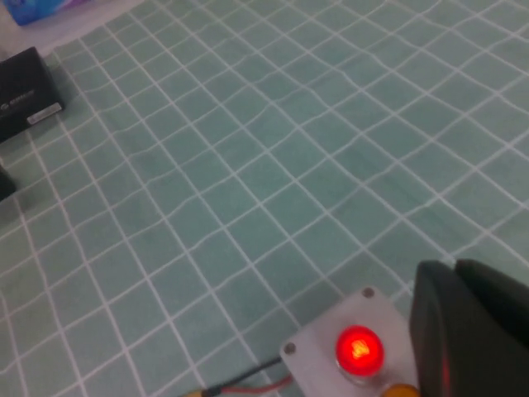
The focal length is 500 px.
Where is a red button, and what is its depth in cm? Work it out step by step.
Pixel: (359, 346)
Edge pixels: (359, 326), (359, 375)
Size in pixels = 375 − 326 = 49 px
Real size ≈ 2.6 cm
Distance from the camera = focal length × real size / size in pixels = 500 × 2.6 / 49 = 26.5 cm
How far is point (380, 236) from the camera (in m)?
0.406
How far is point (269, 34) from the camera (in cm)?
62.4
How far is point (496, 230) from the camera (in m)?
0.386
